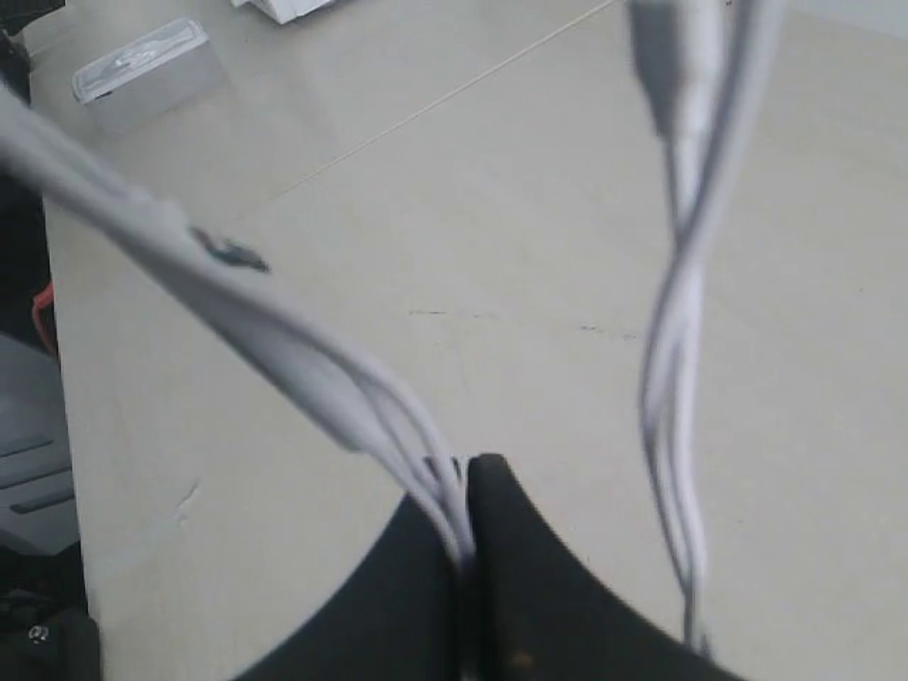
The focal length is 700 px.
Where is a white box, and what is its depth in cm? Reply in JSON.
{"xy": [165, 67], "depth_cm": 91.4}
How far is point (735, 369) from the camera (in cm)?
39.5
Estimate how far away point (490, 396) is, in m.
0.44
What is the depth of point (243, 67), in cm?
96.3
